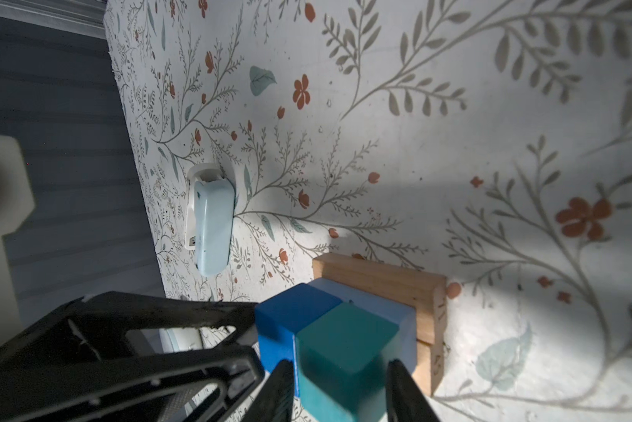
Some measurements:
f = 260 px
right shift needed to reach the matte light blue slab seen at (408, 340)? Return a boolean.

True

How much further along its pointing direction must the tool tip go to reach the level of the matte light blue slab seen at (408, 340)? Give it in inches.

0.6

how to center the jaws on the teal cube seen at (344, 340)? left or right, up or down, how much
Give it in inches. Use signs: + is left and up.

[-0.1, 0.4]

I need the approach-axis distance from the fingertips to the teal cube seen at (344, 340). Give it in inches.

0.2

